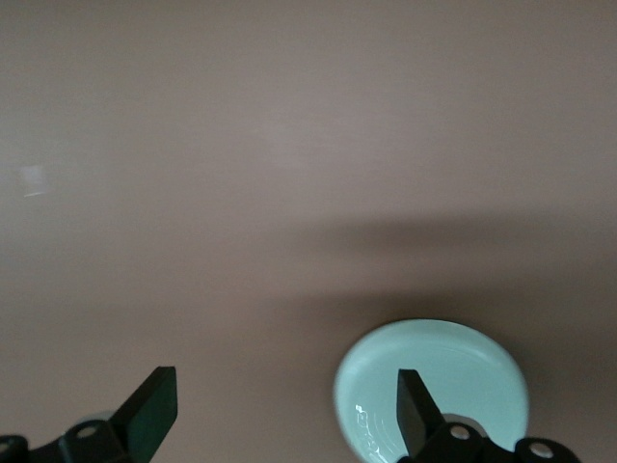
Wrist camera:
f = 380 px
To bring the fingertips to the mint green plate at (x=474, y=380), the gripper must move 6.5 inches right, 3.6 inches down and 7.1 inches forward.
